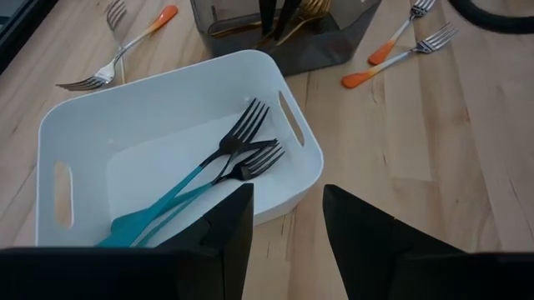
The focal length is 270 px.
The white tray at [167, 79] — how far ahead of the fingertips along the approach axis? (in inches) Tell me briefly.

5.7 in along the approach axis.

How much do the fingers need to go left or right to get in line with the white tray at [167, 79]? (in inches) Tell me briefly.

Close to 3.9 in to the left.

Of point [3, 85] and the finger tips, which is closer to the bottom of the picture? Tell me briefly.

The finger tips are nearer the bottom of the picture than point [3, 85].

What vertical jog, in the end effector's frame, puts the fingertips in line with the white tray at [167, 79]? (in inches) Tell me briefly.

Nudge it 1.4 in up.

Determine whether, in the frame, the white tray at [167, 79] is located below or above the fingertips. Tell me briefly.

In the frame, the white tray at [167, 79] is above the fingertips.

